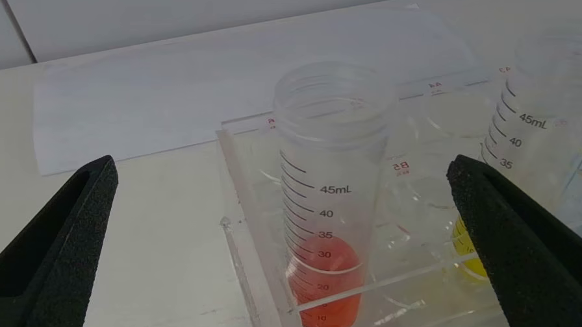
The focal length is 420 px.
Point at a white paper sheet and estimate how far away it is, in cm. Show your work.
Pixel: (140, 102)
Endpoints: (34, 123), (454, 35)
Apparent size = √((454 - 34)² + (123 - 35)²) = 429 px
Real size ≈ 30.8 cm
Distance = focal length × real size / apparent size = 420 × 30.8 / 429 = 30.2 cm
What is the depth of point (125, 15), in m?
0.31
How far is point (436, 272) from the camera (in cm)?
20.4
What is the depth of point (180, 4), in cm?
31.0
